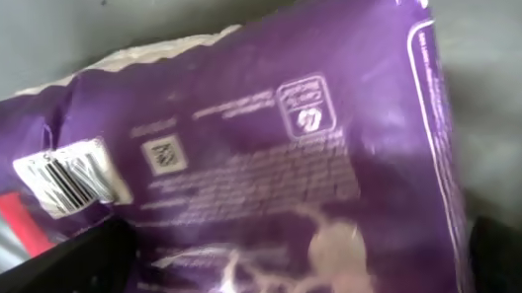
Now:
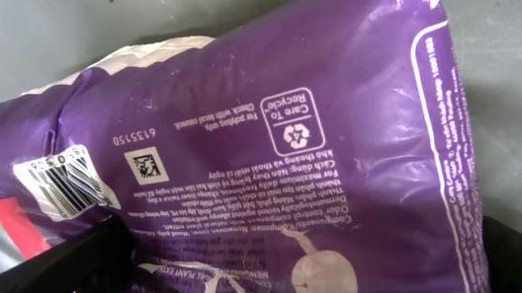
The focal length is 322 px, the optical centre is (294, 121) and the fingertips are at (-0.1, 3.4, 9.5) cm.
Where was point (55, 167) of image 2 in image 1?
[54, 162]
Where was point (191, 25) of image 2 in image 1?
[182, 27]
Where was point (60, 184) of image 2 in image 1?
[58, 180]
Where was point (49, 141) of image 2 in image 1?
[47, 137]
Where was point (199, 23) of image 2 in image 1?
[189, 25]
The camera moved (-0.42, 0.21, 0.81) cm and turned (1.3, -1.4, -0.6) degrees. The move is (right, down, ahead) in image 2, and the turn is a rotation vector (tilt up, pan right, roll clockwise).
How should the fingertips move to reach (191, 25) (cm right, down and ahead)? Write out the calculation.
Match in image 1: (182, 27)
Lens distortion: small
With the camera's turn undone = (182, 27) rotated by (-1.3, 1.4, 0.6) degrees = (192, 34)
Shift in y = 34 − 25 = 9 px, too small to triangulate
Estimated depth ≈ 11.6 cm
Right of the camera = (x − centre x) × depth ÷ focal length = (191 − 294) × 11.6 ÷ 322 = -3.7 cm
Down from the camera = (y − centre y) × depth ÷ focal length = (25 − 121) × 11.6 ÷ 322 = -3.5 cm
Offset = (right, down, depth) − fingertips = (-3.7, -3.5, 11.6) − (-0.1, 3.4, 9.5) = (-3.6, -6.9, 2.1) cm
Between the fingers? no
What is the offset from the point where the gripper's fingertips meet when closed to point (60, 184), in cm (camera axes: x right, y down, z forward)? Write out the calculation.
Match in image 1: (58, 180)
Lens distortion: small
With the camera's turn undone = (58, 180) rotated by (-1.3, 1.4, 0.6) degrees = (68, 184)
Shift in x = 68 − 60 = 8 px, too small to triangulate
Estimated depth ≈ 8.0 cm
Right of the camera = (x − centre x) × depth ÷ focal length = (60 − 294) × 8.0 ÷ 322 = -5.8 cm
Down from the camera = (y − centre y) × depth ÷ focal length = (184 − 121) × 8.0 ÷ 322 = 1.6 cm
Offset = (right, down, depth) − fingertips = (-5.8, 1.6, 8.0) − (-0.1, 3.4, 9.5) = (-5.7, -1.8, -1.5) cm
Between the fingers? no
